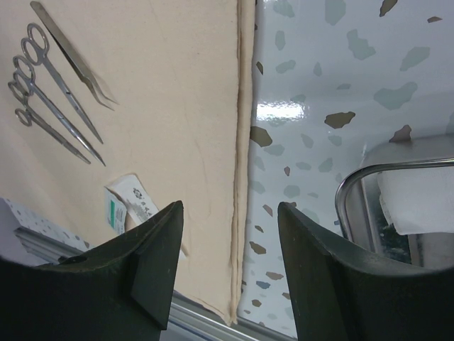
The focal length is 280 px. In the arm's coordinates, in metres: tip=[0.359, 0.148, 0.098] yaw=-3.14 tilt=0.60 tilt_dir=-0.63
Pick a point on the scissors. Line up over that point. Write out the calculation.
Scissors: at (41, 51)
Going straight down, the gripper lands at: (285, 147)
Error right in the image ≈ -0.271 m
Error up in the image ≈ 0.053 m
Image right, in the arm's axes = (cos(yaw), sin(yaw)) = (cos(-3.14), sin(-3.14)) = (-1.000, -0.002)
Image up, in the arm's axes = (-sin(yaw), cos(yaw)) = (0.002, -1.000)
Move = error right × image right + error up × image up = -0.271 × (-1.000, -0.002) + 0.053 × (0.002, -1.000) = (0.271, -0.052) m
Target = tip + move = (0.359, 0.148) + (0.271, -0.052) = (0.630, 0.096) m
Distance to move = √(0.271² + (-0.052)²) = 0.276 m
Lined up before the move (within 0.02 m)? 0.276 ≥ 0.02, so no
